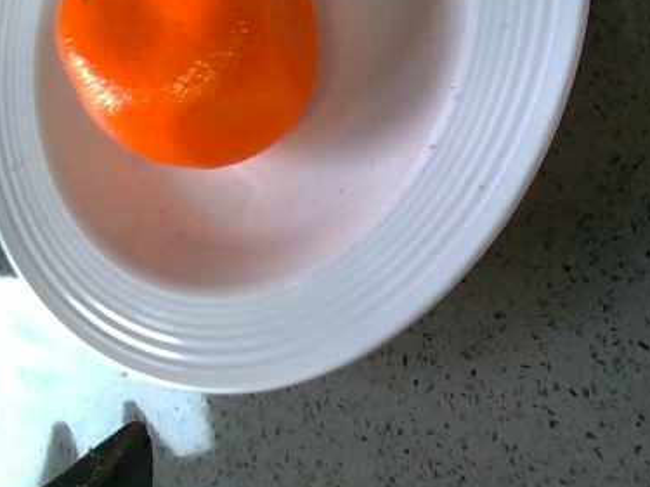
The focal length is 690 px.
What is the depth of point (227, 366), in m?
0.201
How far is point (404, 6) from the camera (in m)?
0.211
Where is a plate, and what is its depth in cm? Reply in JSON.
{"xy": [255, 274], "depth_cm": 21.2}
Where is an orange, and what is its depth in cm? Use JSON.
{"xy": [186, 14], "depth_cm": 17.5}
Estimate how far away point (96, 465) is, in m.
0.088
